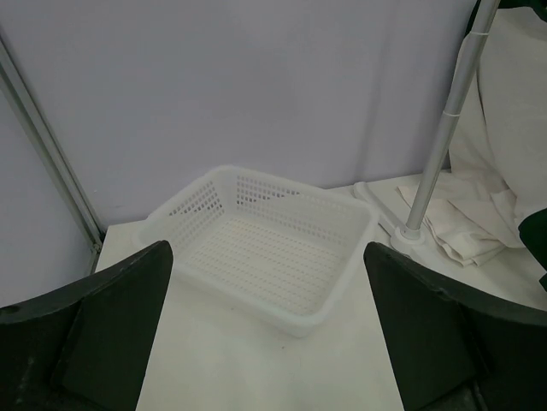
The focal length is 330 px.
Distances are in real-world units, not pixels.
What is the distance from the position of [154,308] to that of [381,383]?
0.407m

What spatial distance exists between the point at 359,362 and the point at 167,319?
11.83 inches

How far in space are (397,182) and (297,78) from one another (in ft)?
1.143

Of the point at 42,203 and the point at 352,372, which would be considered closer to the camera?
the point at 352,372

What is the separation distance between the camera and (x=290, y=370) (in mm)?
455

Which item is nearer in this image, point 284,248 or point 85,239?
point 284,248

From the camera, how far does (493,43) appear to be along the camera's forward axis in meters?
0.627

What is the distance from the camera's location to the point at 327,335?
0.493m

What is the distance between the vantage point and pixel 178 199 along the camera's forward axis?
61.2cm

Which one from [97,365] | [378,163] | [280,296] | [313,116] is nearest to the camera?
[97,365]

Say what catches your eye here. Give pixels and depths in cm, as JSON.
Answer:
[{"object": "white perforated basket", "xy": [257, 175], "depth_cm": 65.5}, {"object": "crumpled white cloth", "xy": [453, 226], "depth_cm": 65.2}]

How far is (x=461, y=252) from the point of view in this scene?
1.919 ft

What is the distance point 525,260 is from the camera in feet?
1.887

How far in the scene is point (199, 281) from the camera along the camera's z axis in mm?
462

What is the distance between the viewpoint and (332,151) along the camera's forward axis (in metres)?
0.727

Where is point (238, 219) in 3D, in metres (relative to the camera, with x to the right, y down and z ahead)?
(-0.076, 0.023, 0.705)

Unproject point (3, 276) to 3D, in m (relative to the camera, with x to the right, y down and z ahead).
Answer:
(-0.364, 0.092, 0.442)

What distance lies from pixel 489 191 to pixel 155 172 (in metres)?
0.696
